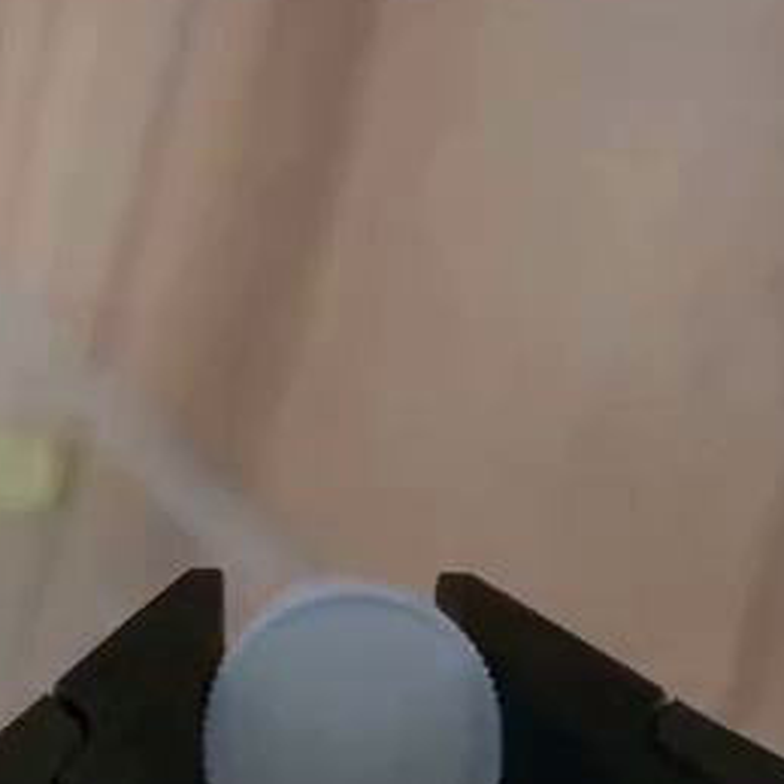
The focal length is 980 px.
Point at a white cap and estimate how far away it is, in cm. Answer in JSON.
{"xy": [352, 734], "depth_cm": 7.4}
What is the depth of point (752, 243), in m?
0.21
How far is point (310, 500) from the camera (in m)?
0.23
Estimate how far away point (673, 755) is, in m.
0.07
